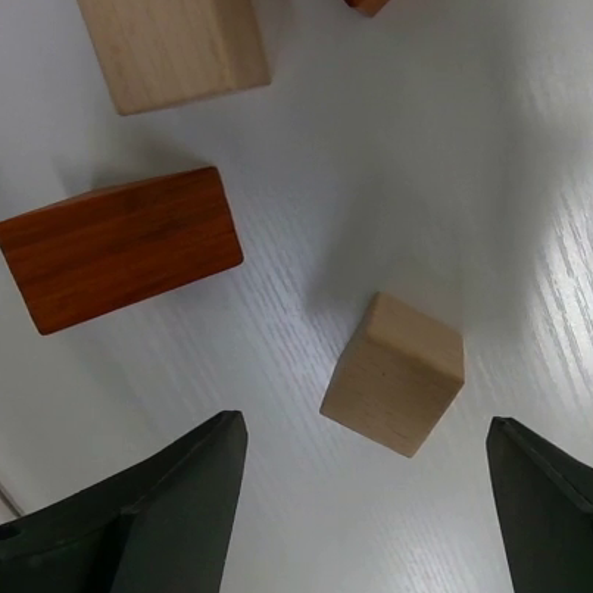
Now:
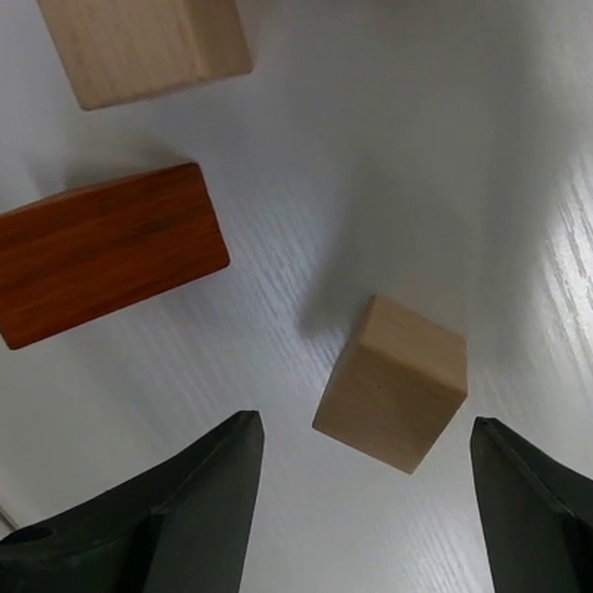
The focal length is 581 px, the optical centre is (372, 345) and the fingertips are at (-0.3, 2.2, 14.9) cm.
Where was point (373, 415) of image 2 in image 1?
[377, 400]
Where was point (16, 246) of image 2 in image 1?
[51, 239]
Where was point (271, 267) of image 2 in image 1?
[282, 264]
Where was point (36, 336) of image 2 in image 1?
[65, 322]
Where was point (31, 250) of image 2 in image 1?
[64, 243]
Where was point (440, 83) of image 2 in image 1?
[441, 98]
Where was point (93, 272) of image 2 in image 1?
[119, 265]
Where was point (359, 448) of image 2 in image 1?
[363, 432]
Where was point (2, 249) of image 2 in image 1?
[37, 241]
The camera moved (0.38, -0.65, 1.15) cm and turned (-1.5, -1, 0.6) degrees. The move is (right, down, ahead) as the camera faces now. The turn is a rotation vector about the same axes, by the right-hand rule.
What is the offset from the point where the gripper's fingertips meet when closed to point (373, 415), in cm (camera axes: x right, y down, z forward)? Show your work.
In image 1: (377, 400)
Lens distortion: small
Corrected for the turn = (377, 400) rotated by (1.5, 1, -0.6) degrees = (388, 385)
Parallax in y = 385 - 415 = -30 px
Pixels from centre = 385 - 345 = 40 px
Depth = (focal length * move down - pixels from centre * move ahead) / parallax = (581 * (-0.65) - 40 * 1.15) / (-30) = (-377.65 - 46) / (-30) = -423.65 / (-30) = 14.1 cm
Right of the camera = (x - centre x) * depth / focal length = (373 - 372) * 14.1 / 581 = 0.0 cm
Down from the camera = (y - centre y) * depth / focal length = (415 - 345) * 14.1 / 581 = 1.7 cm
Offset = (right, down, depth) - fingertips = (0.0, 1.7, 14.1) - (-0.3, 2.2, 14.9) = (0.3, -0.5, -0.8) cm
Between the fingers? yes
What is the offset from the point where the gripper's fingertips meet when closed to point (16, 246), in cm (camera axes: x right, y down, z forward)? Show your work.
In image 1: (51, 239)
Lens distortion: small
Corrected for the turn = (51, 239) rotated by (1.5, 1, -0.6) degrees = (61, 228)
Parallax in x = 61 - 16 = 45 px
Pixels from centre = 61 - 372 = -311 px
Depth = (focal length * move right - pixels from centre * move ahead) / parallax = (581 * 0.38 - (-311) * 1.15) / 45 = (220.78 - (-357.65)) / 45 = 578.43 / 45 = 12.9 cm
Right of the camera = (x - centre x) * depth / focal length = (16 - 372) * 12.9 / 581 = -7.9 cm
Down from the camera = (y - centre y) * depth / focal length = (246 - 345) * 12.9 / 581 = -2.2 cm
Offset = (right, down, depth) - fingertips = (-7.9, -2.2, 12.9) - (-0.3, 2.2, 14.9) = (-7.6, -4.4, -2.0) cm
Between the fingers? no
